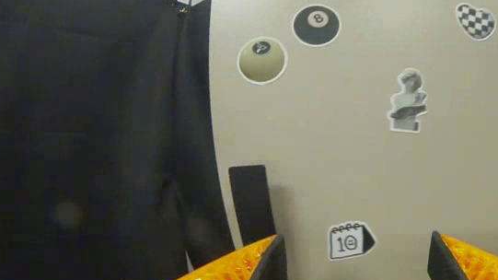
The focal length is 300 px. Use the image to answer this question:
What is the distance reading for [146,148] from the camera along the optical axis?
0.971 metres

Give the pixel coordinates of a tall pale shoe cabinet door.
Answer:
(381, 146)

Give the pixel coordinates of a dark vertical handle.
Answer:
(250,203)

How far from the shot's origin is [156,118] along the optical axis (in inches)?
39.65

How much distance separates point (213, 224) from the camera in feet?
3.049

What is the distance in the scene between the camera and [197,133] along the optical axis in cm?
98.3

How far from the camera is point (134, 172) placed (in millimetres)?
925

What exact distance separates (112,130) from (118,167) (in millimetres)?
130

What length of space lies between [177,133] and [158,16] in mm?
511

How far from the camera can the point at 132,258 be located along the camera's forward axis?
32.52 inches

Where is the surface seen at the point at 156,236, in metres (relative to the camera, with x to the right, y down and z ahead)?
(-0.320, 0.340, 0.894)

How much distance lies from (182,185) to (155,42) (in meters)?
0.578

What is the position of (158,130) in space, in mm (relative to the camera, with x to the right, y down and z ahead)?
(-317, -32, 1006)

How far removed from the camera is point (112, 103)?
90.8cm

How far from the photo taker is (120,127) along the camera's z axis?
0.923 m
